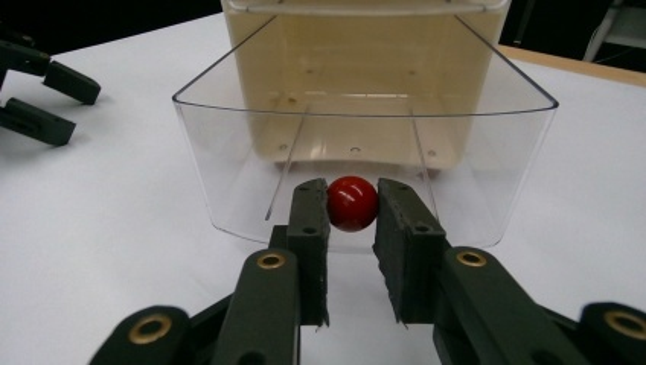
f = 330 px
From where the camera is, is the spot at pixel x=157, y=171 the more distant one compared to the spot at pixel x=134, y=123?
No.
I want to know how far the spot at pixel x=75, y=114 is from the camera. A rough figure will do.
Approximately 30 cm.
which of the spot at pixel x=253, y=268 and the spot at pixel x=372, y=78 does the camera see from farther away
The spot at pixel x=372, y=78.
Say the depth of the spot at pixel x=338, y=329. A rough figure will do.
Approximately 15 cm.
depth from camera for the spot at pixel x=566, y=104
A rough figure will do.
Approximately 29 cm.
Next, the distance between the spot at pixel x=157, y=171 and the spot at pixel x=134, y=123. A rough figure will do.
Approximately 8 cm.
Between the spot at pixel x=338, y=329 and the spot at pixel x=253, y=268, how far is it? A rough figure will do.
Approximately 10 cm.
